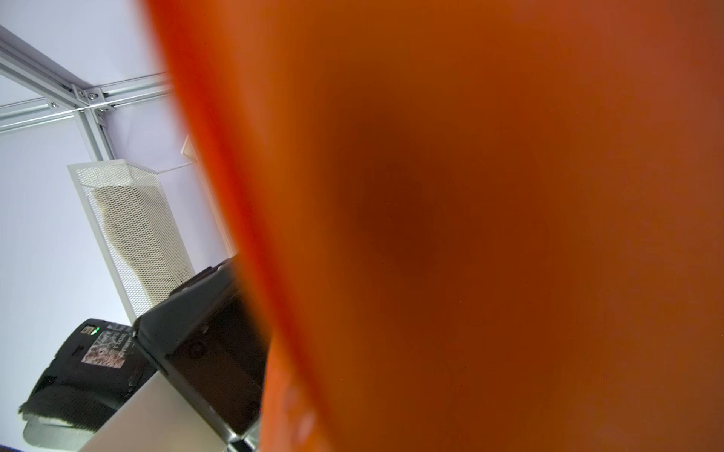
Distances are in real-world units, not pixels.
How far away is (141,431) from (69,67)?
2.051 feet

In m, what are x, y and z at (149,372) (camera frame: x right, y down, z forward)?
(-0.140, 0.096, 0.171)

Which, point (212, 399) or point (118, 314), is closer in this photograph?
point (212, 399)

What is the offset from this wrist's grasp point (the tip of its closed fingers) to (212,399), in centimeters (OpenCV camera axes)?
(-6.9, 2.8, 2.5)

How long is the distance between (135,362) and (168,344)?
88 mm

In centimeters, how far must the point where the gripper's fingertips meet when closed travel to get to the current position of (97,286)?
66.6

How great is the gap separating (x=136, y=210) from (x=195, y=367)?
0.434 meters

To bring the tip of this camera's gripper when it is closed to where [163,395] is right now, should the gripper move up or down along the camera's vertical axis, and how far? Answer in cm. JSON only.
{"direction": "down", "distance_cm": 3.0}

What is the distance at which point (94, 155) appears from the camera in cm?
50.0

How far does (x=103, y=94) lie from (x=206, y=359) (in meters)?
0.644

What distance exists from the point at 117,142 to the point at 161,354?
61.8cm

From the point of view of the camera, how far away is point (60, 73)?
17.41 inches

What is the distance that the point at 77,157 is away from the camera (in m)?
0.502

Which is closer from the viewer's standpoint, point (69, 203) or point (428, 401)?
point (428, 401)

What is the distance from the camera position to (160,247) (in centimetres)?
44.8

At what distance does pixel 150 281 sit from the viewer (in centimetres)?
41.8

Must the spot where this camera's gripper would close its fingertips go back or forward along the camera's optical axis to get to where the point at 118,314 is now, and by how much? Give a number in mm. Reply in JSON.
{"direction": "forward", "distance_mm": 418}

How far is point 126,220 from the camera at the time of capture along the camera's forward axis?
1.362 feet

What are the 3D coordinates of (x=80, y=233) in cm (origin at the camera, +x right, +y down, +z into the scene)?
(-54.8, 2.4, 50.1)

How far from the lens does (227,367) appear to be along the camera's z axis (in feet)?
0.429

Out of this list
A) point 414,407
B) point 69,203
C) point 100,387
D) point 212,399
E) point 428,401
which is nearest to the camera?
point 428,401

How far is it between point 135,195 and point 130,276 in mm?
128

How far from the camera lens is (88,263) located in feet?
1.652

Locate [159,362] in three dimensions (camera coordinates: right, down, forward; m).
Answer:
(-0.101, 0.068, 0.129)

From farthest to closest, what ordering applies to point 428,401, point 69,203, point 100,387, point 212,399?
point 69,203, point 100,387, point 212,399, point 428,401

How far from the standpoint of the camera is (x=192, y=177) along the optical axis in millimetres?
548

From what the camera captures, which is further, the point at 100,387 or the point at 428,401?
the point at 100,387
